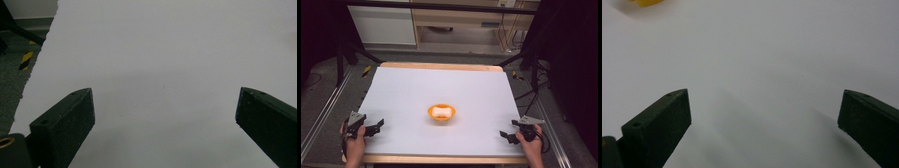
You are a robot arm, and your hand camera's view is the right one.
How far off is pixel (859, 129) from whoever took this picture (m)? approximately 0.075 meters
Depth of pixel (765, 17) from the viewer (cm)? approximately 19.6 centimeters
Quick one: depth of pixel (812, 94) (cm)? approximately 12.5 centimeters
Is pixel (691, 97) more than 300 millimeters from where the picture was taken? no
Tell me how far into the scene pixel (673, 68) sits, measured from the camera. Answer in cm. approximately 16.2 centimeters
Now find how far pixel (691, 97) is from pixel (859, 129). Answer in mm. approximately 123 millimeters
